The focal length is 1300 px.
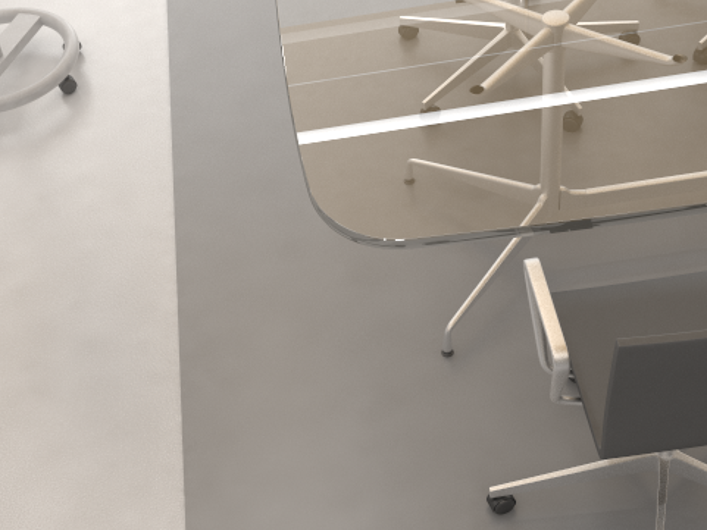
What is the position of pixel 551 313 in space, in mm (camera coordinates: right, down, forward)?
(366, 91, 2440)

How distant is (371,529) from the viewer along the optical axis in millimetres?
2891

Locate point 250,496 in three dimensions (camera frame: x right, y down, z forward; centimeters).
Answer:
(-24, 54, 298)

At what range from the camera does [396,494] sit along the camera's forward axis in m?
2.95

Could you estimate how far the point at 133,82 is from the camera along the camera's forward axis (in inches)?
165

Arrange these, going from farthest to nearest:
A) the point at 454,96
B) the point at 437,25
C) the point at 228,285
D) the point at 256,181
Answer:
the point at 256,181
the point at 228,285
the point at 437,25
the point at 454,96

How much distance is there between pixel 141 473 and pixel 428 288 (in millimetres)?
894

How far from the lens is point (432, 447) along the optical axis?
3.04 meters

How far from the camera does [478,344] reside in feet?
10.7

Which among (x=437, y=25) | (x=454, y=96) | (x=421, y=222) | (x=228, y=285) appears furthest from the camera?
(x=228, y=285)

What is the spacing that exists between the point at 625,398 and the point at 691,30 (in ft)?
3.21

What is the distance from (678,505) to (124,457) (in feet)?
4.22

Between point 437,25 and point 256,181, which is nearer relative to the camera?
point 437,25

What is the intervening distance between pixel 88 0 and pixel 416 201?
94.1 inches

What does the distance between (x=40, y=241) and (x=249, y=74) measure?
2.98ft

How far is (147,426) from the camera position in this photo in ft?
10.4

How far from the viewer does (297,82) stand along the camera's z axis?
289cm

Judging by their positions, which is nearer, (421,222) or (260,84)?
(421,222)

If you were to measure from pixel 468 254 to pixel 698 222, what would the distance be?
0.61 meters

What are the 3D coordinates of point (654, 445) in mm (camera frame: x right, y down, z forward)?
(556, 336, 2433)

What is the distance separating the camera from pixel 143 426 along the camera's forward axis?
3.17 m

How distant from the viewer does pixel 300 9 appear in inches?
122

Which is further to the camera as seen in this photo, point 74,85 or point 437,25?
point 74,85
